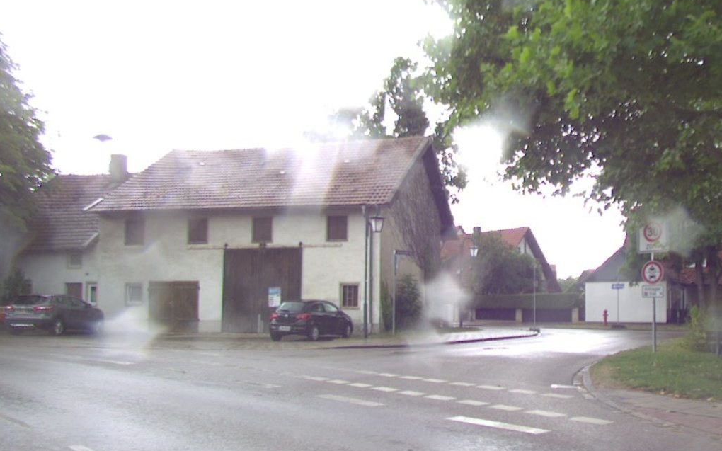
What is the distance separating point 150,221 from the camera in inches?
1306

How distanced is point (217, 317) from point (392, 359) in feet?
51.0

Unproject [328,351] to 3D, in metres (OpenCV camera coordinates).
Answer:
(-0.93, 3.63, 21.11)

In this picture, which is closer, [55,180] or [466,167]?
[55,180]

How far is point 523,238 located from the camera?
67.9 meters

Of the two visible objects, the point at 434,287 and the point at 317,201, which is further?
the point at 434,287

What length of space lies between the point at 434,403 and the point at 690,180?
6461mm

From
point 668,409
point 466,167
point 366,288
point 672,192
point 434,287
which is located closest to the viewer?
point 668,409

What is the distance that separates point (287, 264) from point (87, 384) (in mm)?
17513

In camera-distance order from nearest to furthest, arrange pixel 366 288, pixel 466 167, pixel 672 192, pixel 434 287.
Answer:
pixel 672 192
pixel 366 288
pixel 434 287
pixel 466 167

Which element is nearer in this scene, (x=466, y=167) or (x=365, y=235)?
(x=365, y=235)

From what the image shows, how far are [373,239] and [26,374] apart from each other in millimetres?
15587

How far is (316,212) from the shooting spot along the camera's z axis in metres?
30.4

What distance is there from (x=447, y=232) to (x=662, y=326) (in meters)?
15.7

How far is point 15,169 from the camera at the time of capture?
32.1m

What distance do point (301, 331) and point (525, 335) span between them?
10.6m

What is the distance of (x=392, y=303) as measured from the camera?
99.7 ft

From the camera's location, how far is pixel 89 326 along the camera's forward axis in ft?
101

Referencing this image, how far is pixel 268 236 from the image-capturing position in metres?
31.1

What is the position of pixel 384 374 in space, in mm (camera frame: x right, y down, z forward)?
(454, 2800, 13565)

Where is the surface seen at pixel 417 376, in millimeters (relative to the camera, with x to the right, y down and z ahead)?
(1064, 2765, 13179)

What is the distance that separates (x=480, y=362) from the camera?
16.0 meters

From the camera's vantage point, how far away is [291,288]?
30.3 meters
